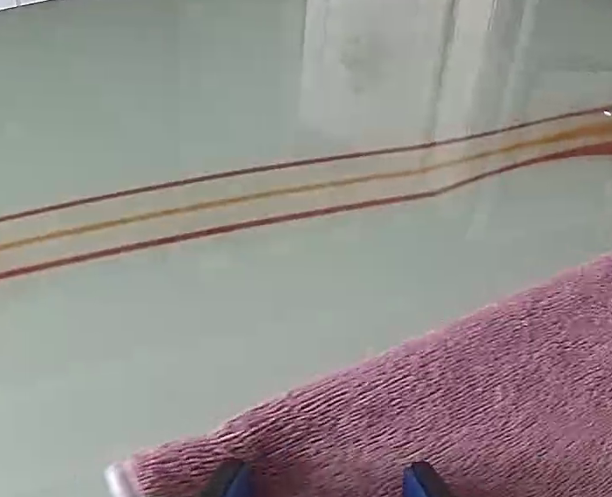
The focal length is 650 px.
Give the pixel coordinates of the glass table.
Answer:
(159, 124)

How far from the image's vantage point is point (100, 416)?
0.611 feet

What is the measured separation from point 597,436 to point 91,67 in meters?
0.34

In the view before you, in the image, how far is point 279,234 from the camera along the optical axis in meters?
0.26

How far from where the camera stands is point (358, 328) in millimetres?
221

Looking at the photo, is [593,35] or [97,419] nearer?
[97,419]

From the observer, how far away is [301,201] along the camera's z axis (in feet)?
0.90

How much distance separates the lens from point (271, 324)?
0.722 ft

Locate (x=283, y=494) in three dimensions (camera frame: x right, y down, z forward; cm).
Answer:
(-0.5, 5.6, 14.2)

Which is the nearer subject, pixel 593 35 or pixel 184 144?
pixel 184 144

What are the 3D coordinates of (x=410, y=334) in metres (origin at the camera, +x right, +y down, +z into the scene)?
(0.035, 0.029, 0.221)

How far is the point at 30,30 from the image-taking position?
435 mm

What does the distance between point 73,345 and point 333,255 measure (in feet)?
0.33

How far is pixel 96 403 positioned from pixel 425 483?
0.11 metres

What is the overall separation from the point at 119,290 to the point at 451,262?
0.412 feet

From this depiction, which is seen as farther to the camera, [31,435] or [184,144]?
[184,144]

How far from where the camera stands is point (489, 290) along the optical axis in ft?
0.79

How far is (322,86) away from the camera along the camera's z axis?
0.36 meters
